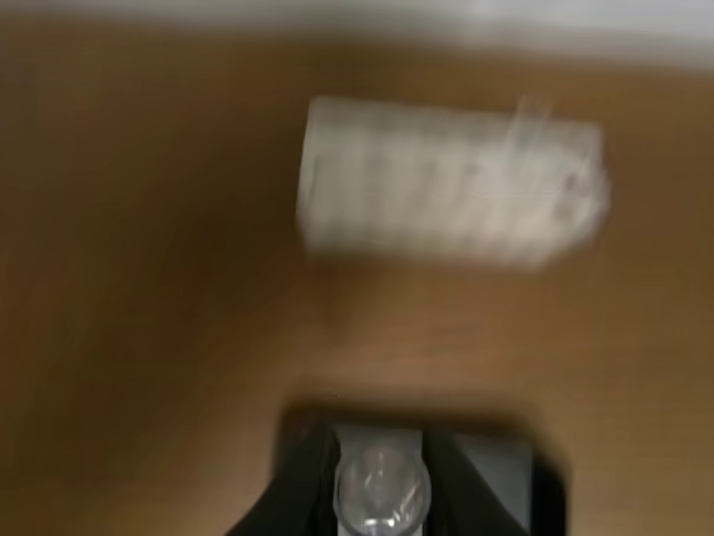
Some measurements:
What's the camera's distance to pixel (644, 37)?
Answer:
roughly 40.2 cm
In this picture, how far from the camera is pixel (662, 48)?
Answer:
roughly 41.1 cm
Pixel (311, 489) further away than pixel (79, 96)? (yes/no)
Answer:
no
Which would the camera see as farther away: pixel (513, 204) or pixel (214, 222)?
Answer:
pixel (214, 222)
How far away does pixel (72, 423) sit from the point where this was shot?
Answer:
roughly 33.7 cm
How much is the distance from pixel (513, 204) to pixel (644, 37)?
Answer:
roughly 24.8 cm
